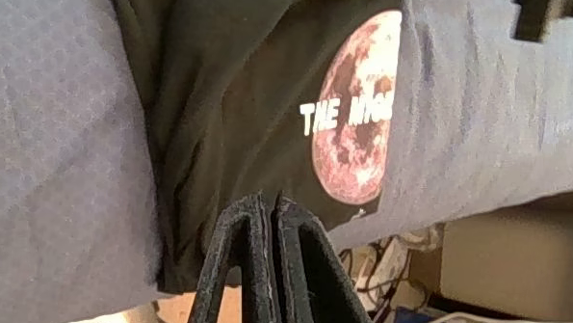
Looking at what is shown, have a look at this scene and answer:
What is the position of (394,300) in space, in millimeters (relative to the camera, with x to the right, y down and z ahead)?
(269, 356, 1608)

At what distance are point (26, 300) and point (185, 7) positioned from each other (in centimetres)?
16.6

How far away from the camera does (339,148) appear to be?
0.427 metres

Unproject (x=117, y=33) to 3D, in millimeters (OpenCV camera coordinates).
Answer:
(-81, -60, 296)

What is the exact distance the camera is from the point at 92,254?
318 millimetres

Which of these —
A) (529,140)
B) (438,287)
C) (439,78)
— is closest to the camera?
(439,78)

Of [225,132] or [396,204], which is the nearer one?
[225,132]

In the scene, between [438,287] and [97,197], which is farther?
[438,287]

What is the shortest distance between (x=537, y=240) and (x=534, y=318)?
174 mm

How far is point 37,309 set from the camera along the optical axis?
31.1cm

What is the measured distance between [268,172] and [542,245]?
1163mm

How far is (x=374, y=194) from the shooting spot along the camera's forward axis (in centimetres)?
47.2

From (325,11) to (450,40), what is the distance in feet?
0.645

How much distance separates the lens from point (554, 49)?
0.706 m

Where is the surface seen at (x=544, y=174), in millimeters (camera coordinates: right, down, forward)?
(303, 18, 790)

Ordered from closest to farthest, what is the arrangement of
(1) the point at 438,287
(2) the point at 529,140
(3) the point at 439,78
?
(3) the point at 439,78, (2) the point at 529,140, (1) the point at 438,287

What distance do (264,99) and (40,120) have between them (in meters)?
0.134

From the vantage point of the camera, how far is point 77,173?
0.293m

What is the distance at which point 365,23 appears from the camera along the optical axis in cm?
40.2

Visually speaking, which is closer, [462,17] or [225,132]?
[225,132]

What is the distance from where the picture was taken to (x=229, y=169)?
0.359 meters

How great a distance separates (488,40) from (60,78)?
422 mm

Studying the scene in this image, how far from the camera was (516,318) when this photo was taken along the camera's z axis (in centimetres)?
144.2
